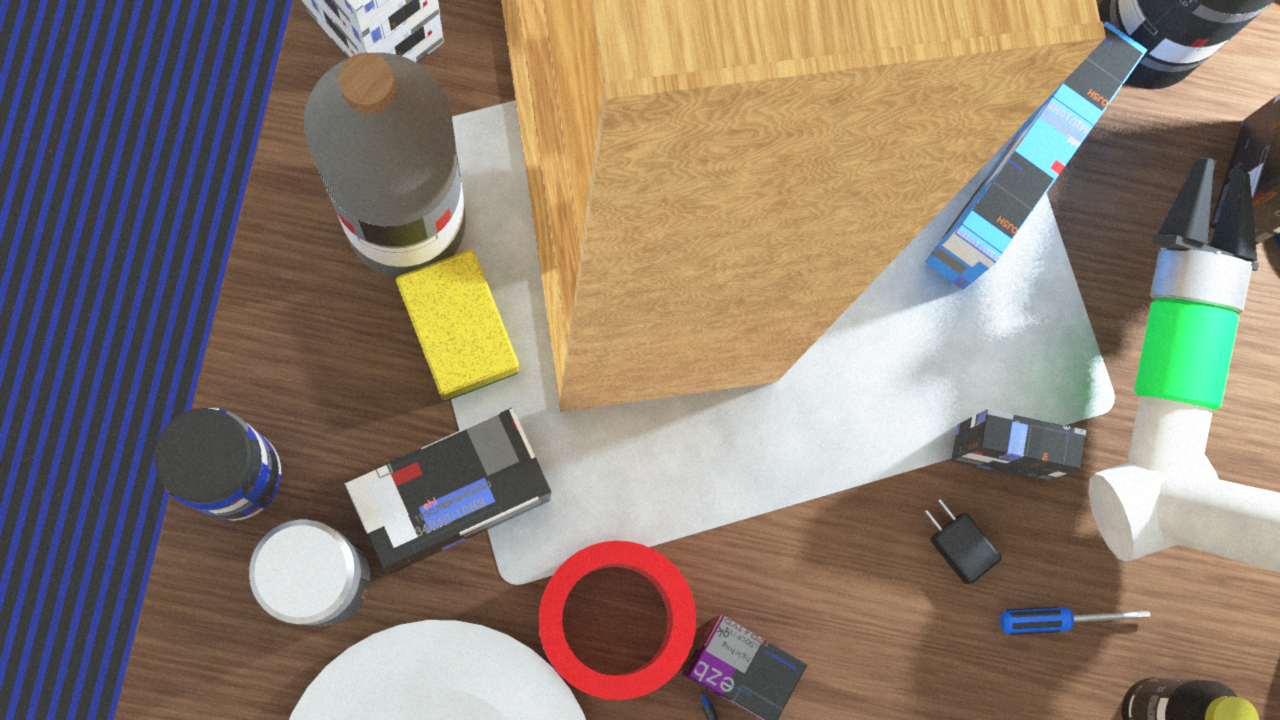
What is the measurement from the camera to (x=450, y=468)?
1.121m

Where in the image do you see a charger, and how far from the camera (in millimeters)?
(964, 546), 1193 millimeters

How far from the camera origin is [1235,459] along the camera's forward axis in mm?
1238

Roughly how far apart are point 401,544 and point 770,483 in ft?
0.901

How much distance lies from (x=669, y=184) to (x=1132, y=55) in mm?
672

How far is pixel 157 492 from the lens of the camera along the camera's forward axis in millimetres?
2102

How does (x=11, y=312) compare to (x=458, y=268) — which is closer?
(x=458, y=268)

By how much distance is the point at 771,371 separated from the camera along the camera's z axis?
1167 millimetres

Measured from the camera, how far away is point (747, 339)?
1014mm

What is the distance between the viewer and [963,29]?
0.530 meters

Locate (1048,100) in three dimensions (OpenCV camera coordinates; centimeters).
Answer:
(29.2, -18.5, 119.2)

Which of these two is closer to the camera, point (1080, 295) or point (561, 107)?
point (561, 107)

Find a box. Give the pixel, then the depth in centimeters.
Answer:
(744,669), 113.4 centimeters

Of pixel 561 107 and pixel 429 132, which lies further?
pixel 429 132

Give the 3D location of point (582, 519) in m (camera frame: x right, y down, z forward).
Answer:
(-0.041, 0.114, 1.197)

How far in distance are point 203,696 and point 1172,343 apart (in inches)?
27.86

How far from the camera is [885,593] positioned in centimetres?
120.4

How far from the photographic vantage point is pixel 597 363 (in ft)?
3.340

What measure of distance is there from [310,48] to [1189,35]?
636 mm
